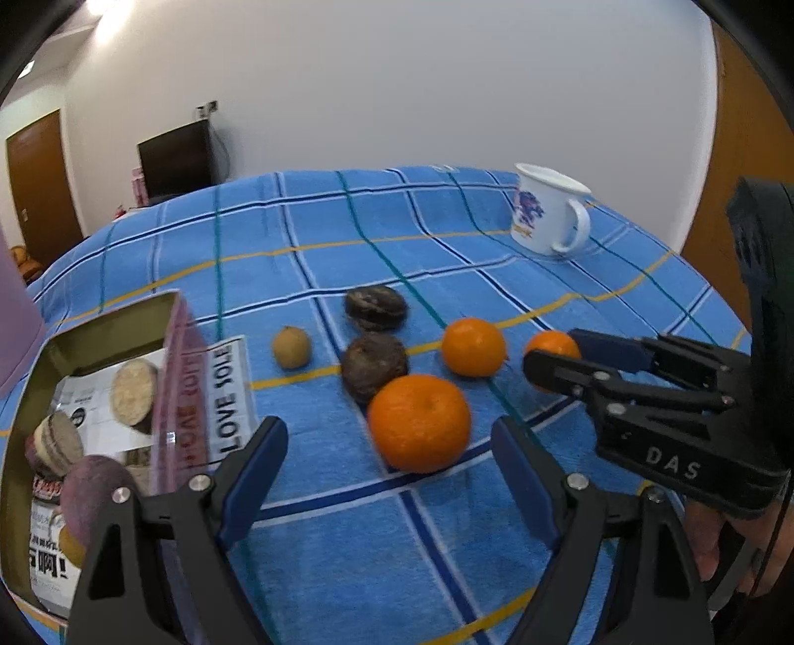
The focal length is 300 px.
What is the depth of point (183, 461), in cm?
10.2
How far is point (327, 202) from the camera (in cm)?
31.7
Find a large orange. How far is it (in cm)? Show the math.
Pixel: (420, 417)
Endpoints: (373, 438), (468, 407)
Span in pixels = sqrt((468 - 373)^2 + (438 - 407)^2) = 100 px
Physical span ≈ 4.4 cm
Distance = focal length * physical span / span in pixels = 300 * 4.4 / 100 = 13.2 cm
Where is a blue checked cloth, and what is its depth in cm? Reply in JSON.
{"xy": [362, 551], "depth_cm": 10.4}
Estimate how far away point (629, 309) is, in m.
0.253
